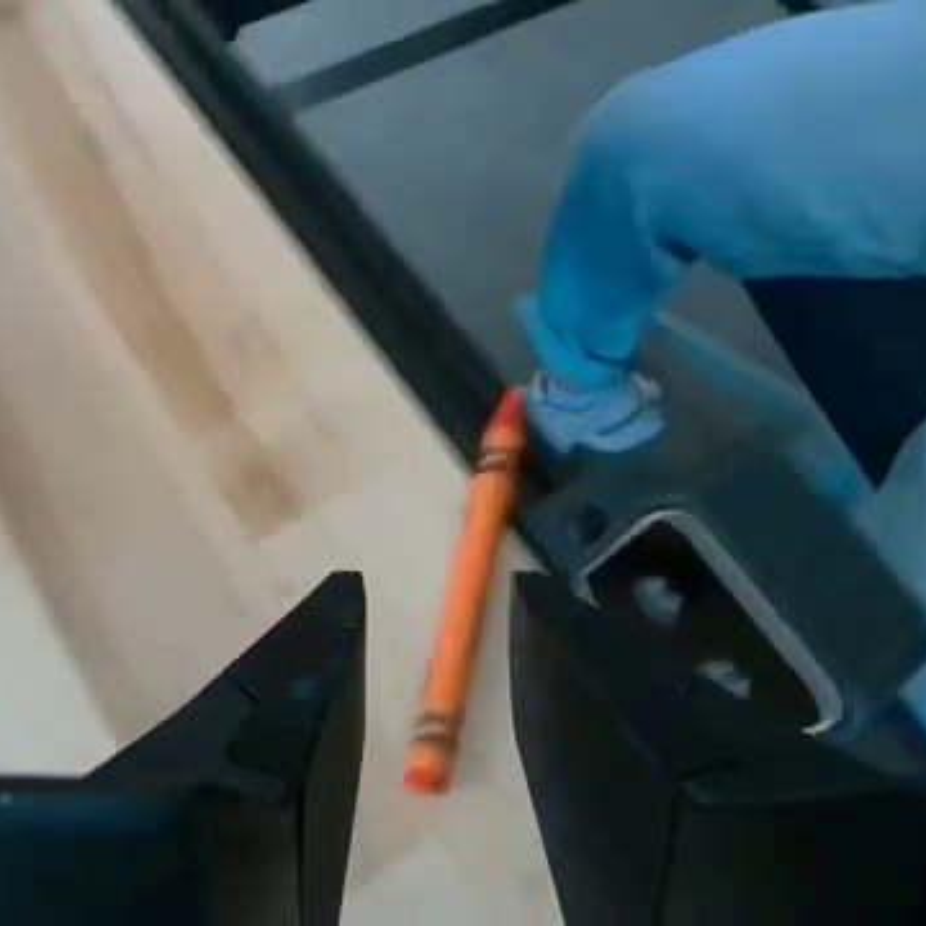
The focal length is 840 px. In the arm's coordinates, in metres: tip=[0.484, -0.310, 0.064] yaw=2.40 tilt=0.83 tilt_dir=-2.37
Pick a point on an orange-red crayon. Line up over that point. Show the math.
Orange-red crayon: at (433, 744)
Going straight down, the gripper lands at: (397, 718)
Offset right in the image ≈ 0.007 m
Offset up in the image ≈ -0.006 m
Image right, in the arm's axes = (cos(yaw), sin(yaw)) = (cos(2.40), sin(2.40)) = (-0.737, 0.675)
Image up, in the arm's axes = (-sin(yaw), cos(yaw)) = (-0.675, -0.737)
Move = offset right × image right + offset up × image up = 0.007 × (-0.737, 0.675) + (-0.006) × (-0.675, -0.737) = (-0.001, 0.009) m
New position = tip + move = (0.484, -0.310) + (-0.001, 0.009) = (0.483, -0.301) m
Distance to move = √((-0.001)² + 0.009²) = 0.009 m
Lined up before the move (within 0.02 m)? 0.009 < 0.02, so yes
